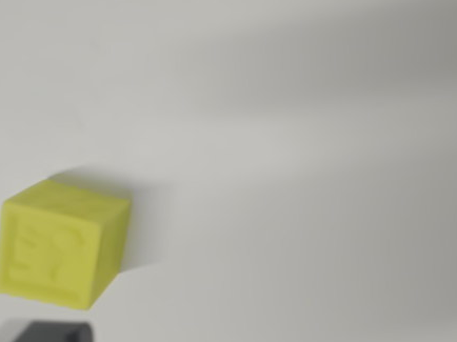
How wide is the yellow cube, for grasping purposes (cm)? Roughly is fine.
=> 7
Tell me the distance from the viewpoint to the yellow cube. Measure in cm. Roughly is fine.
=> 30
